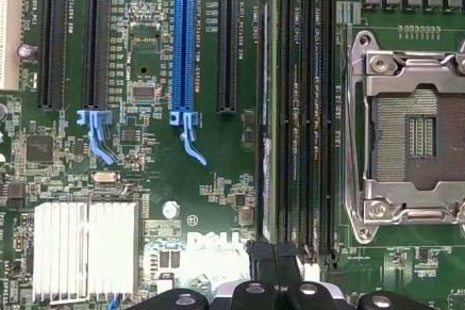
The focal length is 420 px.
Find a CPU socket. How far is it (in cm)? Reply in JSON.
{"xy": [421, 148], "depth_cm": 20.6}
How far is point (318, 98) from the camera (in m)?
0.205
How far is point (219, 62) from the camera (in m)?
0.202
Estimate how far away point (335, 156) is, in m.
0.204
